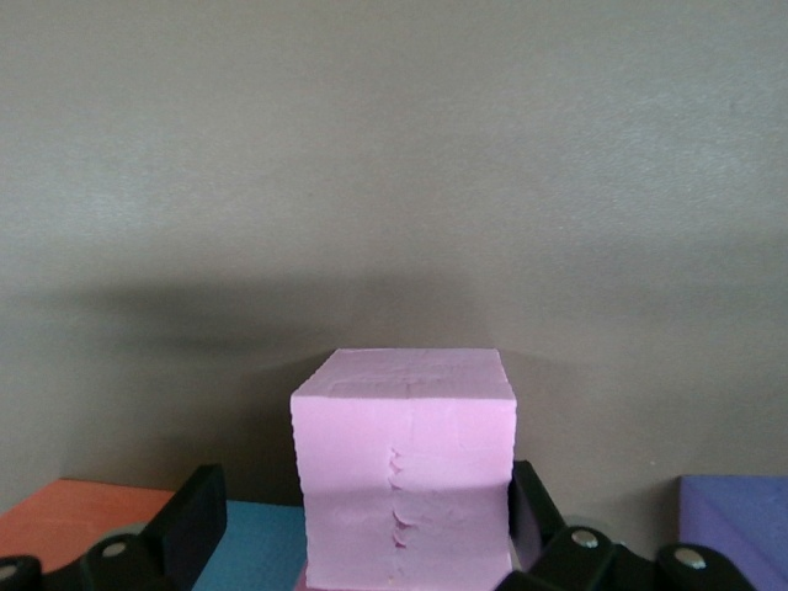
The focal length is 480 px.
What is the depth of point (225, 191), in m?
0.188
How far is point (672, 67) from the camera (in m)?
0.167
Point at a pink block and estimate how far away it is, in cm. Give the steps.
Position in the image: (403, 430)
Endpoints: (298, 470), (510, 470)
Apparent size = 510 − 298 = 212 px
True size ≈ 6.3 cm
Distance from the camera = focal length × true size / apparent size = 480 × 6.3 / 212 = 14.3 cm
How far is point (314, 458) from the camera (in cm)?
14.3
